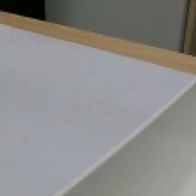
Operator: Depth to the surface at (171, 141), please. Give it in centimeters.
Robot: 23.9 centimeters.
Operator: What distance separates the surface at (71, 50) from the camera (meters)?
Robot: 0.534 meters.
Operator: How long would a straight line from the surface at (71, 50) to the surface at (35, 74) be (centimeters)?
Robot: 8.5 centimeters.
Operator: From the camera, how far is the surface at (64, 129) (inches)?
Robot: 14.3 inches.
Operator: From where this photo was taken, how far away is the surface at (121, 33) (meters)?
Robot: 1.732 meters.
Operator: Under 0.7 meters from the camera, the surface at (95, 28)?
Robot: No.
